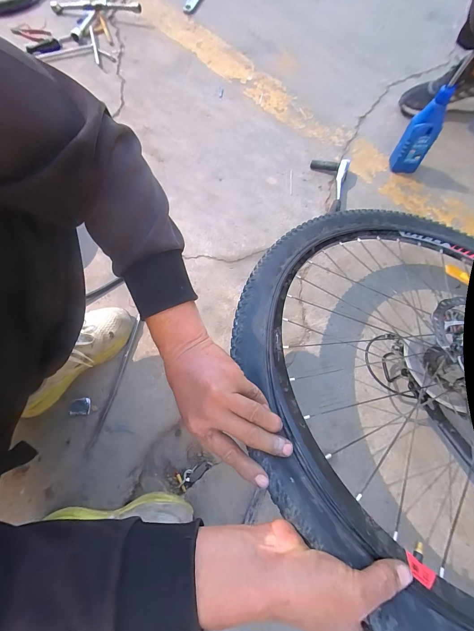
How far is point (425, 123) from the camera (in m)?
0.652
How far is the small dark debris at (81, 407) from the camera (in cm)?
55.0
